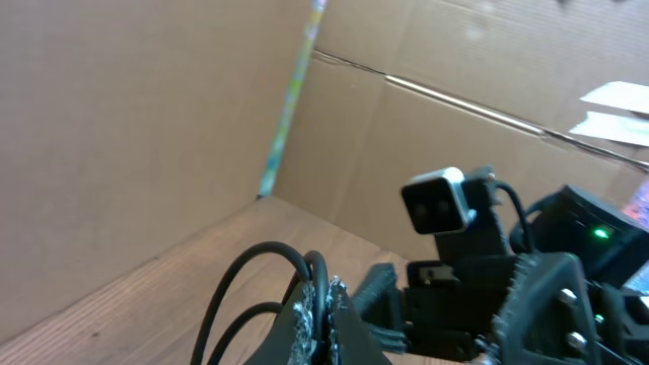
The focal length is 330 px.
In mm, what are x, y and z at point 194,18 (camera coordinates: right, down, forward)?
(-199, -248, 495)

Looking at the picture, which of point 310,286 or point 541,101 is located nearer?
point 310,286

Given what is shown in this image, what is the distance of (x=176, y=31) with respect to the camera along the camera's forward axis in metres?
0.476

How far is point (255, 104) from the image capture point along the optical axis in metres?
0.759

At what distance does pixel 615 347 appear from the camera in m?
0.237

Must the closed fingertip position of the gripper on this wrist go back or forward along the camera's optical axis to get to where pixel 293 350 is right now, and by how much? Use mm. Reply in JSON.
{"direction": "back", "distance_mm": 36}

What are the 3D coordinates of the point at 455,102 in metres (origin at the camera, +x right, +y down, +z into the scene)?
(0.311, -0.191, 0.783)

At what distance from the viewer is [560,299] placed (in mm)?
169

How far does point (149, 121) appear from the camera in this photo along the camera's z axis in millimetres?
501

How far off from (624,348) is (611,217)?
0.314 feet

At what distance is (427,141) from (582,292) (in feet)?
2.256

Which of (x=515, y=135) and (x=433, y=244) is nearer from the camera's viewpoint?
(x=515, y=135)

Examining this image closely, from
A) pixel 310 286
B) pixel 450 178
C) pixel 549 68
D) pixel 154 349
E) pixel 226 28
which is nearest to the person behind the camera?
pixel 310 286

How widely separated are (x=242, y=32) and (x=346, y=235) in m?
0.588

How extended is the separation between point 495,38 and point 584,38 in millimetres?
167

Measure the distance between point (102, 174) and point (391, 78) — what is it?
2.132 feet

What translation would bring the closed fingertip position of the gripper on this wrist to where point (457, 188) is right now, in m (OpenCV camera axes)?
(0.093, -0.030, 0.135)

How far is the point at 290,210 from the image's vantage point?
3.226ft

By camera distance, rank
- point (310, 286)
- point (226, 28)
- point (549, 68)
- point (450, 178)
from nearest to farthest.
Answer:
point (310, 286), point (450, 178), point (226, 28), point (549, 68)

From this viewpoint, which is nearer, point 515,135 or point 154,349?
point 154,349

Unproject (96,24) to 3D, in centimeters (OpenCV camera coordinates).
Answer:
(-26.3, -18.2, 37.5)

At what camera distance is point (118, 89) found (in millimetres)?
432

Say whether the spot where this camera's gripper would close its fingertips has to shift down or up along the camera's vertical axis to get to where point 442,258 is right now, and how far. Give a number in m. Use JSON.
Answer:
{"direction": "down", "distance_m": 0.025}

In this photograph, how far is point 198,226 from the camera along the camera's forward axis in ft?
2.446

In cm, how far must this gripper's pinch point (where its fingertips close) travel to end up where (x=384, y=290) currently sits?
16.3

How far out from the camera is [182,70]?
0.516 metres

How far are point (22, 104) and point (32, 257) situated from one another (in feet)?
0.658
